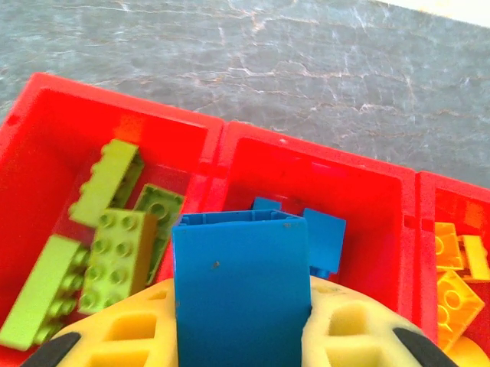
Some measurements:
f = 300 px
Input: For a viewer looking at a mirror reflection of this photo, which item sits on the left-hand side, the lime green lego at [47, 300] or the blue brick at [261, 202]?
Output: the blue brick
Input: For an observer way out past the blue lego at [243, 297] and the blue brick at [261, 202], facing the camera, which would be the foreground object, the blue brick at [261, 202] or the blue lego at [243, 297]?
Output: the blue brick
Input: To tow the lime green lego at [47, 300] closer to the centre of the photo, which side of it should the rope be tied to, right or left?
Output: right
